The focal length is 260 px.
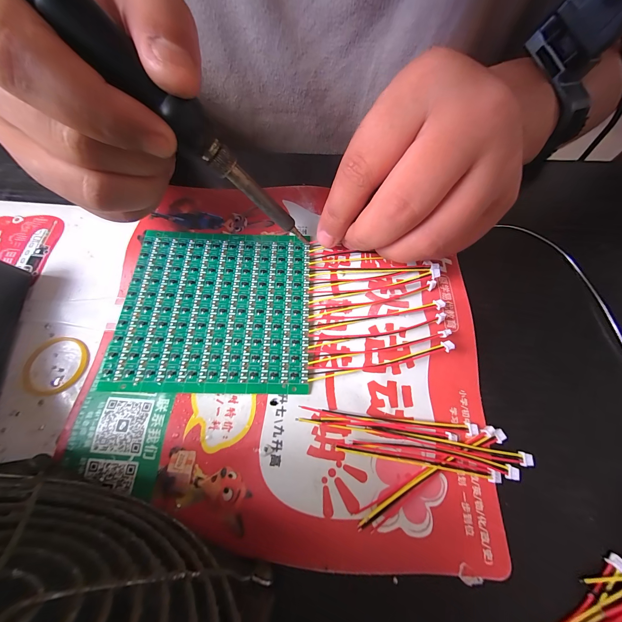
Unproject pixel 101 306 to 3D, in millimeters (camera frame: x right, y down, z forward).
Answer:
(-120, -3, 151)

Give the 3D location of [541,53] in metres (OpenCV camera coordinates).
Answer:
(0.140, -0.157, 0.160)

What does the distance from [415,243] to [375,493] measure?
4.35 inches

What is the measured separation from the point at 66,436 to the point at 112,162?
4.89 inches

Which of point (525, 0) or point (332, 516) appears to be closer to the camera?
point (332, 516)

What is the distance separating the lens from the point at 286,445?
0.385ft

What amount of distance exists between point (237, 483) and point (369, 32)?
268 millimetres

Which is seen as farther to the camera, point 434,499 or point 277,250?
point 277,250

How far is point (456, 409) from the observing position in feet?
0.42

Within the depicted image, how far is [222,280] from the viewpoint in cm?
15.2

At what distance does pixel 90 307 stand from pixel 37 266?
0.176 ft

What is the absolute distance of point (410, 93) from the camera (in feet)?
0.34

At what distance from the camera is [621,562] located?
10.1 cm

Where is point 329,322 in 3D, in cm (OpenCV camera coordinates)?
(1.0, 0.6, 14.4)

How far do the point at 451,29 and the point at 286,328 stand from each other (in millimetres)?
203

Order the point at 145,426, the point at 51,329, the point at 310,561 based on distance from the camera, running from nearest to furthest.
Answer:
the point at 310,561
the point at 145,426
the point at 51,329

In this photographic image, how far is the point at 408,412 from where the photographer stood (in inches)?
4.99

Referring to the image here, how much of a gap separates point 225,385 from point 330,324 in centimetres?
6.2

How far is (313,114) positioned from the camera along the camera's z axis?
204 millimetres

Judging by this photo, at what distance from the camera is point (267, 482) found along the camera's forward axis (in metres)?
0.11

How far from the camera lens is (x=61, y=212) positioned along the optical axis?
0.589ft

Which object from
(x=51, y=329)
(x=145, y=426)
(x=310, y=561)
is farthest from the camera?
(x=51, y=329)

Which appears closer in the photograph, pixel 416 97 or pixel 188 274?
pixel 416 97
